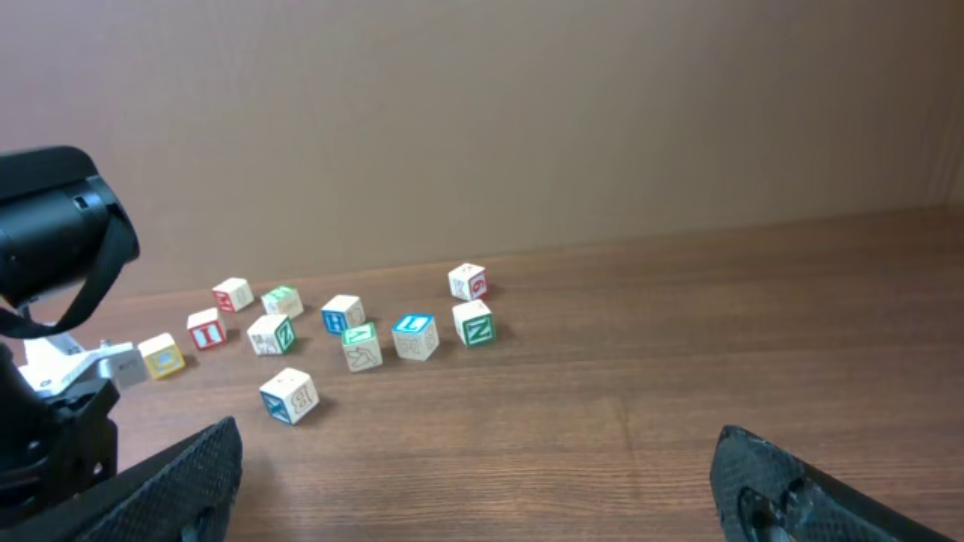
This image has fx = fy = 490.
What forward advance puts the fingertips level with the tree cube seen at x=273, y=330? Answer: 33.9 centimeters
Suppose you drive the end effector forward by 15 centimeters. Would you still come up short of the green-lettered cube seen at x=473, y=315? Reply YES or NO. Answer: YES
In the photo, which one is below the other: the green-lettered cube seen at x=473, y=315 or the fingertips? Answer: the fingertips
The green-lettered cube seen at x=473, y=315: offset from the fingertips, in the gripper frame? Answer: 0.6 centimeters left, 15.5 centimeters down and 32.1 centimeters forward
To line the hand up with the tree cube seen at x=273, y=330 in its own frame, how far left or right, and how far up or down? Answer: 20.4 centimeters left and 18.3 centimeters down
